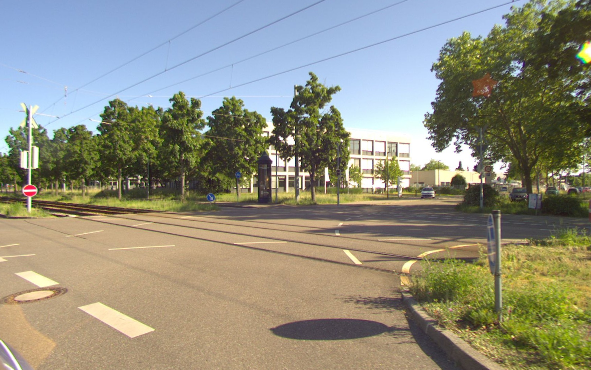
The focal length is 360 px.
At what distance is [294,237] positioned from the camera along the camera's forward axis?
1098 centimetres

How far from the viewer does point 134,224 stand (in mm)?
15539

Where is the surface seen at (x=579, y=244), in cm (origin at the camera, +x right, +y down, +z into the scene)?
(700, 143, 888)

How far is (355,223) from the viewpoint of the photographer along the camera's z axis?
52.6ft

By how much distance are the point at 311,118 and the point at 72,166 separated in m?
27.4

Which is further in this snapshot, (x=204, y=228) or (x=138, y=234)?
(x=204, y=228)

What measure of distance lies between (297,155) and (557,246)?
28.5m

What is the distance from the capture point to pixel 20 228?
1411cm

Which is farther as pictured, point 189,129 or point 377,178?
point 377,178

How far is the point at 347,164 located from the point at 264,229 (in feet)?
74.1

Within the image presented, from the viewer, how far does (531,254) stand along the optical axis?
25.0 feet

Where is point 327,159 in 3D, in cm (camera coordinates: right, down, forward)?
(294, -232, 3376)

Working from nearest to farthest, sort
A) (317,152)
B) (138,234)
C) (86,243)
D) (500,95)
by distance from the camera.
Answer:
(86,243)
(138,234)
(500,95)
(317,152)

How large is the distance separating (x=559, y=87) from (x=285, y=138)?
72.0ft

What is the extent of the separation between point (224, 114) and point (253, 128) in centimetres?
366

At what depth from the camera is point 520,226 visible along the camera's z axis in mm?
15971

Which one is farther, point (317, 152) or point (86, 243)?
point (317, 152)

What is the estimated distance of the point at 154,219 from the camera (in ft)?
59.4

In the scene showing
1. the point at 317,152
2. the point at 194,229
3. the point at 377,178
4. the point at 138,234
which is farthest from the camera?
the point at 377,178

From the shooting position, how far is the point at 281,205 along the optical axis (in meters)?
35.9

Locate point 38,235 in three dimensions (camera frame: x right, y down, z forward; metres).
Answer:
(-8.30, 1.58, 11.96)

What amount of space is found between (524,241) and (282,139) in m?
25.5

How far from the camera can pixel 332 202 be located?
123 feet
